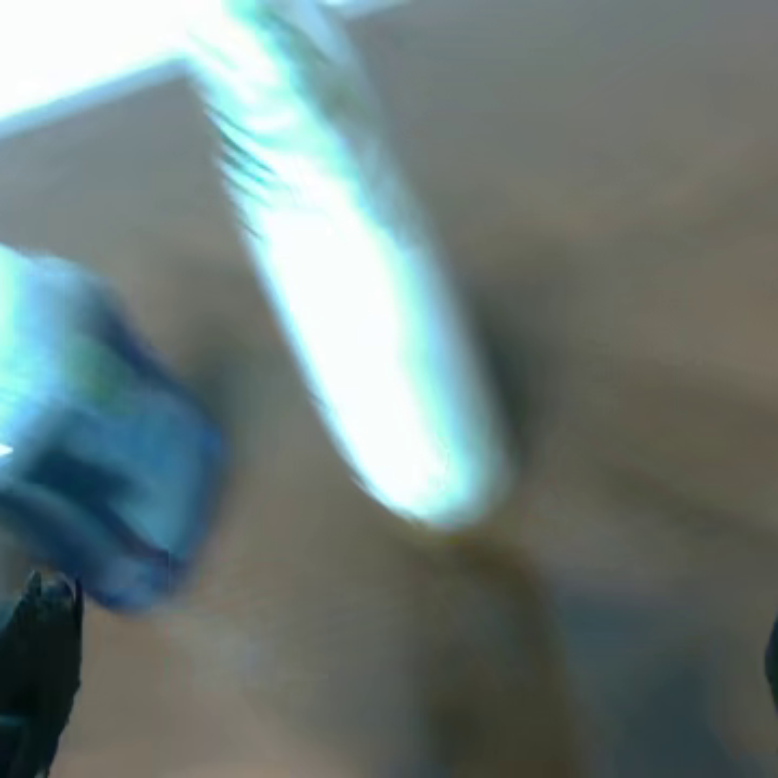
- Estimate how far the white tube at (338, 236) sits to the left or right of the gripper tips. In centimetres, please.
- Maybe 2 centimetres left.
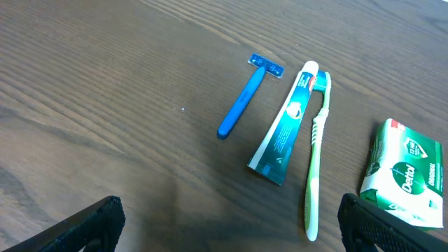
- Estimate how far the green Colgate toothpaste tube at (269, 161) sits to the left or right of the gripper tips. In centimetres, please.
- Maybe 4 centimetres right.
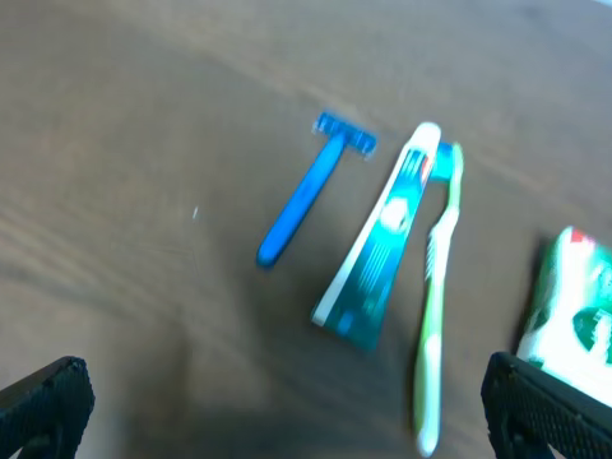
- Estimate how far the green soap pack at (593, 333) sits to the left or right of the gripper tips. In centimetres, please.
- Maybe 15 centimetres right.
